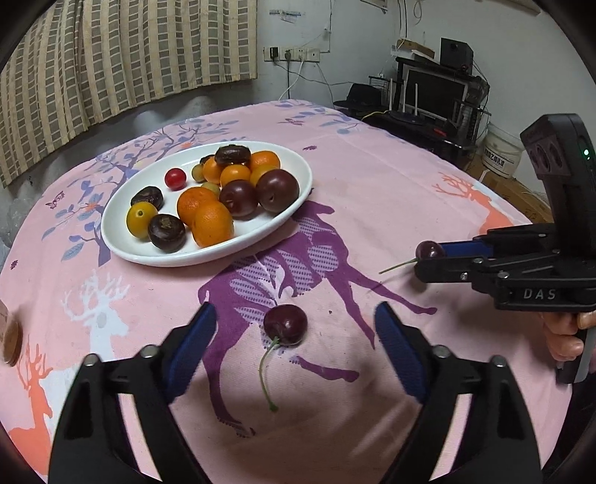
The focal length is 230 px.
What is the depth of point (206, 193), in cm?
20.6
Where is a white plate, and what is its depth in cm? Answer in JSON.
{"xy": [116, 232], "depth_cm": 19.2}
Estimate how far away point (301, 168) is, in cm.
26.4
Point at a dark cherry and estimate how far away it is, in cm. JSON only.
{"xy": [286, 323], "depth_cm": 13.4}
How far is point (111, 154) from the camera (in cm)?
43.2
